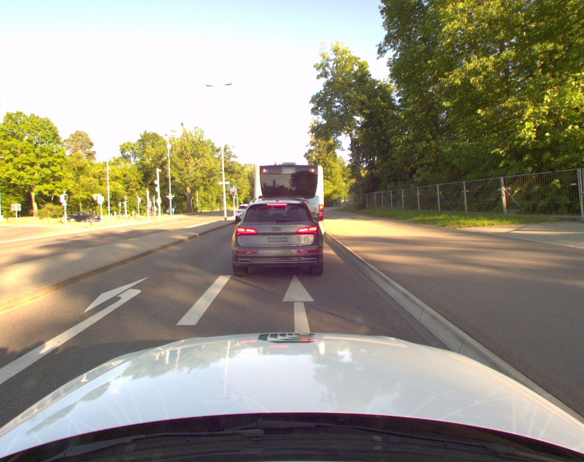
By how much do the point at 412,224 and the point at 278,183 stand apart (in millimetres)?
8348

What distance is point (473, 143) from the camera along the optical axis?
18.7 metres

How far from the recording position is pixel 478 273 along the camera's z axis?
6222mm

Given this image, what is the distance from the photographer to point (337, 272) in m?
7.76

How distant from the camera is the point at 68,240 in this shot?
54.6 feet

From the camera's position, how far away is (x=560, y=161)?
48.1 feet

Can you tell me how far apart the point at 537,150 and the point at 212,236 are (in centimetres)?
1782

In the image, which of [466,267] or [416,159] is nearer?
[466,267]

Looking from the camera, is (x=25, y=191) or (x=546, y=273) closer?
(x=546, y=273)

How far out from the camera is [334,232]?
15602 millimetres

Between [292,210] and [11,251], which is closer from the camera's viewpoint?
[292,210]

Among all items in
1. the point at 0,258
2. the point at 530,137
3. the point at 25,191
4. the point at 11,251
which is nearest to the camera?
the point at 0,258

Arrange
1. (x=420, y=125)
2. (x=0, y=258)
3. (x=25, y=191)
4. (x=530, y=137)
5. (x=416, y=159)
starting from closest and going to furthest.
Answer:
(x=0, y=258)
(x=530, y=137)
(x=420, y=125)
(x=416, y=159)
(x=25, y=191)

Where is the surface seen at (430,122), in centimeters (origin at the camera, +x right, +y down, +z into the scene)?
(1112, -867, 2761)

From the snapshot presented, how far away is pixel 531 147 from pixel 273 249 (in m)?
15.4

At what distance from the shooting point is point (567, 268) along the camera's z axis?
20.5 ft

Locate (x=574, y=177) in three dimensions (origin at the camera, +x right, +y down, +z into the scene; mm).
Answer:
(11940, -2261, 14907)

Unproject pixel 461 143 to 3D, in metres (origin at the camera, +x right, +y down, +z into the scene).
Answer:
(10.01, -5.15, 20.54)

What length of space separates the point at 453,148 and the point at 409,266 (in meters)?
16.2

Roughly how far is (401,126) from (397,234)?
23.3 metres

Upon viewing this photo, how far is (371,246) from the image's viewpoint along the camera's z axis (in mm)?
10280

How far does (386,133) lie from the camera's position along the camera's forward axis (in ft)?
123

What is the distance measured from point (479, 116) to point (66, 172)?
77.0m
